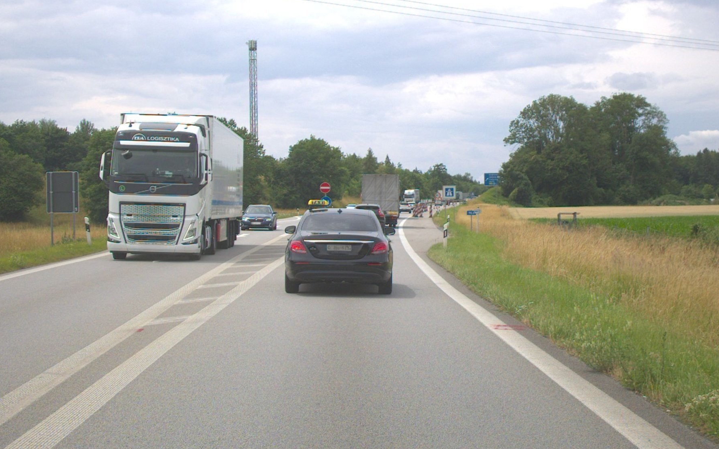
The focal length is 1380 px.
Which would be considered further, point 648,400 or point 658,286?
point 658,286

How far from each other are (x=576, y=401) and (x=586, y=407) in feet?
0.93

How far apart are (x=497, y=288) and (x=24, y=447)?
49.6ft

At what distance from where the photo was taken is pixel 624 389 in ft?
37.4

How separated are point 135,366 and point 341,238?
9733mm

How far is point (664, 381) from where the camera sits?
11.3m

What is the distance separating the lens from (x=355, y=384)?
1137 centimetres

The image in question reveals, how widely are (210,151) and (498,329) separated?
72.1 ft

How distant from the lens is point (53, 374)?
1193 centimetres

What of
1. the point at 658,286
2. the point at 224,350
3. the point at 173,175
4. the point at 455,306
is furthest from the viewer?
the point at 173,175

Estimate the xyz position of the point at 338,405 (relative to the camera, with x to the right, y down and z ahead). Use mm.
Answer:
(-156, 1322, 10192)

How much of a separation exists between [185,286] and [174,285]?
220 mm

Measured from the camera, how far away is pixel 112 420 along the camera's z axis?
946 cm

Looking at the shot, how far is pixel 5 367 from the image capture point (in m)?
12.5

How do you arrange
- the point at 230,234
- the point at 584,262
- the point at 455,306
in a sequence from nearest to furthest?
the point at 455,306
the point at 584,262
the point at 230,234

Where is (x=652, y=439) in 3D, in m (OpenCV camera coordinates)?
(1.90, 1.38, 8.99)

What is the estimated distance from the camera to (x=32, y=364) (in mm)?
12661

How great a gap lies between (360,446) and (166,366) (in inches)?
177

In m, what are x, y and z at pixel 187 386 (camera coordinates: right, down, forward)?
(-1.41, 1.32, 11.32)

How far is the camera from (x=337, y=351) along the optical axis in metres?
13.9

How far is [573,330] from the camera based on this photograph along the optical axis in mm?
15459

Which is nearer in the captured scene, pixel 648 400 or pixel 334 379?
pixel 648 400

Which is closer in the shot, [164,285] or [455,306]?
[455,306]
